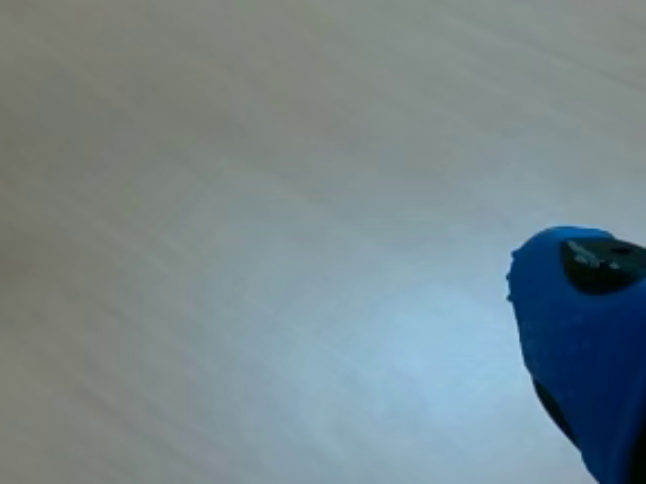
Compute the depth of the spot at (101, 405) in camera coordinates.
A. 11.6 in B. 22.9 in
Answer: A. 11.6 in
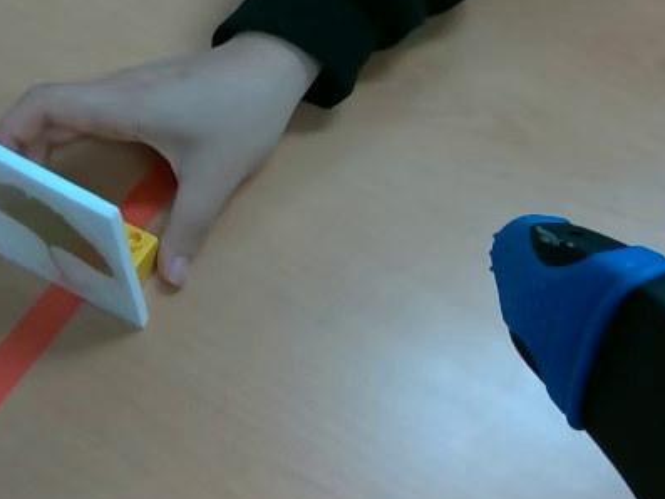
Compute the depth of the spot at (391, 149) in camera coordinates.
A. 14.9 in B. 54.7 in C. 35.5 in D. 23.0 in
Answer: A. 14.9 in
